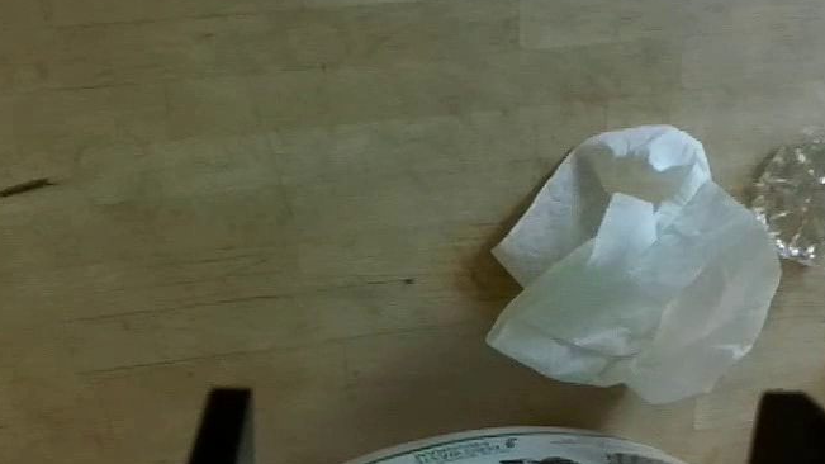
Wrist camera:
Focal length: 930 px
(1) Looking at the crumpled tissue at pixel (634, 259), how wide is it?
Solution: 4.4in.
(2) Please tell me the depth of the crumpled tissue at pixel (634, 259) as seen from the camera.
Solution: 15.0in.
